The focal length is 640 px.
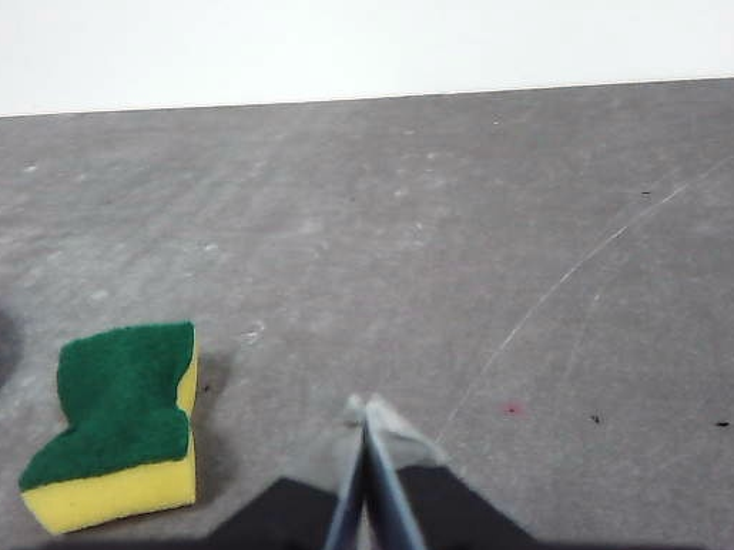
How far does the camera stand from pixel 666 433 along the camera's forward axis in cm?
27.9

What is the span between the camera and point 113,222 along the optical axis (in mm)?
540

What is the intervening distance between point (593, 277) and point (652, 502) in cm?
16.7

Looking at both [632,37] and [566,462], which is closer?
[566,462]

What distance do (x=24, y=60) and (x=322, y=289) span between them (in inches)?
25.44

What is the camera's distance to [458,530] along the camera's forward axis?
81mm

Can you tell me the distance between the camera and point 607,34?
693mm

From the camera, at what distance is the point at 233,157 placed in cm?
64.8

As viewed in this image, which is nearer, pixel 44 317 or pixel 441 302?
pixel 441 302

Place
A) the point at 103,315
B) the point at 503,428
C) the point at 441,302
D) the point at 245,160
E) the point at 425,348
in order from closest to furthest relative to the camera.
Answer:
the point at 503,428 → the point at 425,348 → the point at 441,302 → the point at 103,315 → the point at 245,160

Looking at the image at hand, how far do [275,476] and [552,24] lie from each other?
1.959 feet

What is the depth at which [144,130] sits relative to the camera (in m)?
0.760

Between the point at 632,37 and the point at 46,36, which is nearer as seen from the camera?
the point at 632,37

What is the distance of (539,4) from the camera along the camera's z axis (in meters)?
0.690

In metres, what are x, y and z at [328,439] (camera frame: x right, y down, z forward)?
(-0.007, 0.028, 0.110)

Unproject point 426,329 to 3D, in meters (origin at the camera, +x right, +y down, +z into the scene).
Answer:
(0.034, 0.031, 0.363)

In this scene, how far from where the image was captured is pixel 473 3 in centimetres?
70.1

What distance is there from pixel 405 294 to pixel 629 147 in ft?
0.935

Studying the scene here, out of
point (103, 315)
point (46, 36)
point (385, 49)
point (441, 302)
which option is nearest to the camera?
point (441, 302)

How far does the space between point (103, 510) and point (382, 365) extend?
0.148 metres

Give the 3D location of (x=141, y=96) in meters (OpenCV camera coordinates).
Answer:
(-0.286, -0.227, 0.827)

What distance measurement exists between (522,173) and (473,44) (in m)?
0.252

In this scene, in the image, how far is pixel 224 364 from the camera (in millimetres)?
357
